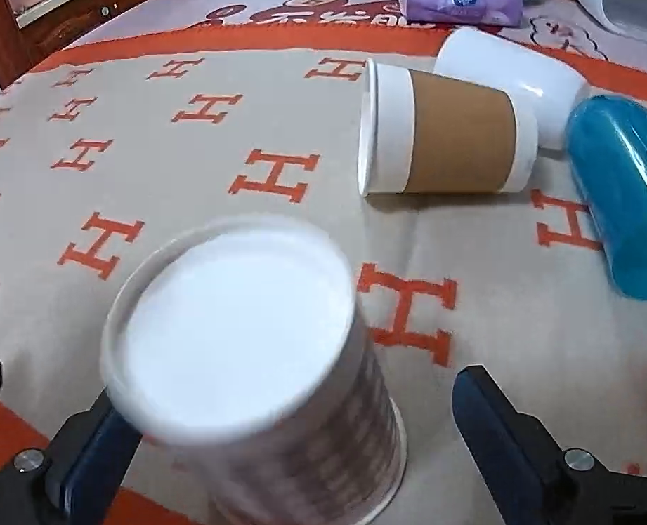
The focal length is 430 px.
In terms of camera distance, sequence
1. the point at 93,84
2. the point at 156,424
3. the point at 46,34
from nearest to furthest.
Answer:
the point at 156,424
the point at 93,84
the point at 46,34

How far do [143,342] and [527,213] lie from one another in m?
0.198

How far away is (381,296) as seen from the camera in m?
0.186

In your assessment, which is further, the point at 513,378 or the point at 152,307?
the point at 513,378

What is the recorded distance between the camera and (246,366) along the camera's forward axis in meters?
0.075

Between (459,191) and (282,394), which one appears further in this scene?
(459,191)

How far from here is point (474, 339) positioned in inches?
6.61

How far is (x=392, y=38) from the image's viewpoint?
36.9cm

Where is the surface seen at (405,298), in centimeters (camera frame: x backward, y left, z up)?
(-18.3, -3.6, -1.6)

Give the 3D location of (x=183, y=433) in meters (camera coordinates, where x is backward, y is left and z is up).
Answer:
(-0.069, 0.024, -0.030)

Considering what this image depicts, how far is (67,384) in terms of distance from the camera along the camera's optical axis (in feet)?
0.545

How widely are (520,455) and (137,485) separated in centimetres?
13.5

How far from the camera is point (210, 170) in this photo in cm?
25.2

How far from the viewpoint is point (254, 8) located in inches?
22.00

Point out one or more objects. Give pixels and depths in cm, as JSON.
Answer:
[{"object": "brown-sleeved cup", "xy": [453, 140], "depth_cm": 18.0}, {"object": "orange-and-cream patterned cloth", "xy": [158, 158], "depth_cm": 26.6}, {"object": "grey checked paper cup", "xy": [284, 382], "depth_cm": 7.3}]

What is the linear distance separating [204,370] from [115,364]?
0.064 ft

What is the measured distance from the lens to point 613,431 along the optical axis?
0.134 metres
